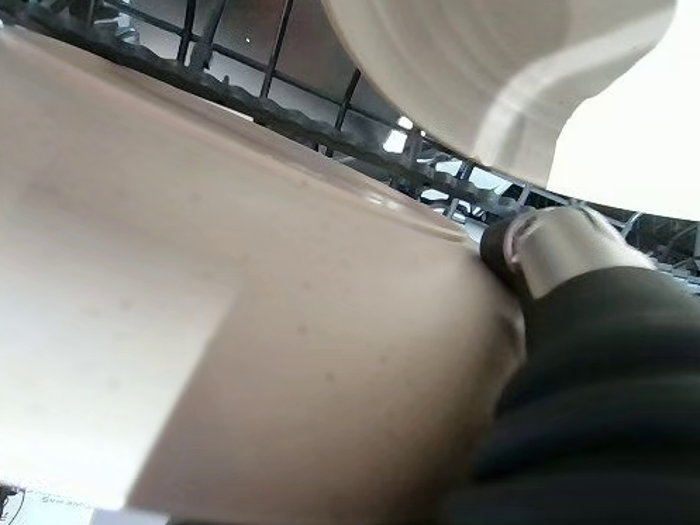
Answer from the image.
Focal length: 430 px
Q1. Give me the range from the camera to the large pale plate at (197, 304). Answer "N/A" if you can't see it.
A1. Depth: 7.8 cm.

